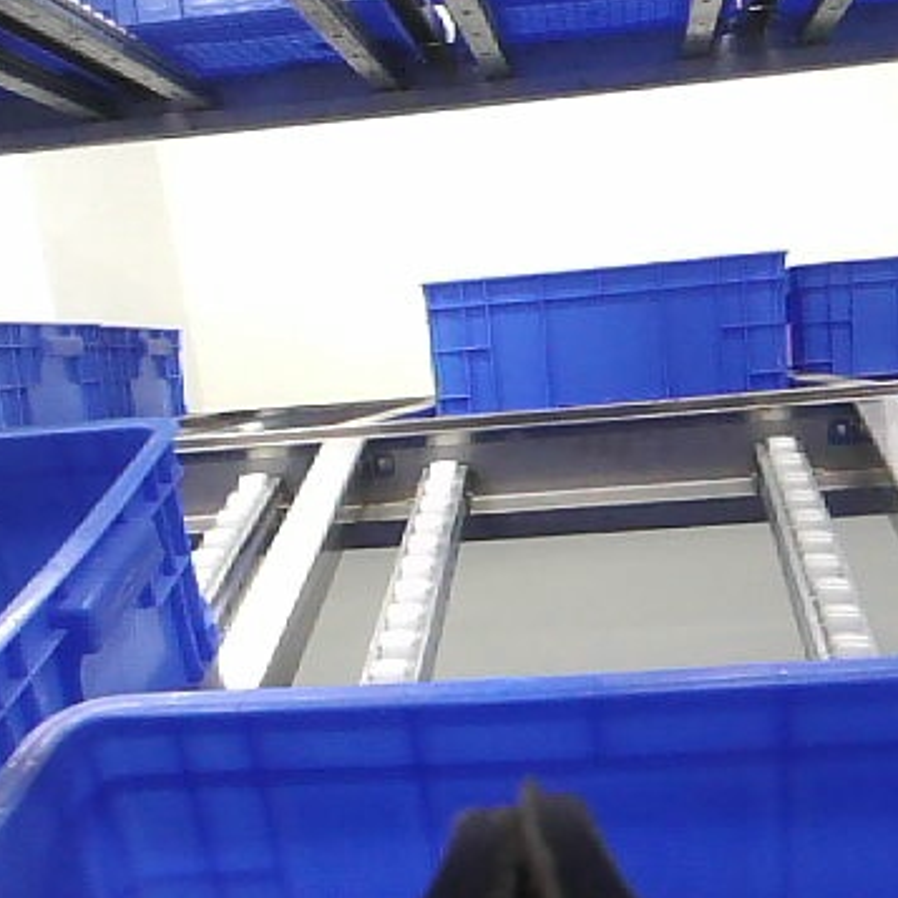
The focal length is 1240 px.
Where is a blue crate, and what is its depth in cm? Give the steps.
Position in the image: (692, 328)
Edges: (433, 352), (784, 319)
Span in pixels = √((784 - 433)² + (352 - 319)²) = 353 px
Actual span ≈ 42.6 cm
Distance from the camera = focal length · actual span / span in pixels = 1240 · 42.6 / 353 = 149.6 cm
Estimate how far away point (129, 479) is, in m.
0.709
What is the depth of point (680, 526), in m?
1.133
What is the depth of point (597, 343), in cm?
151.2
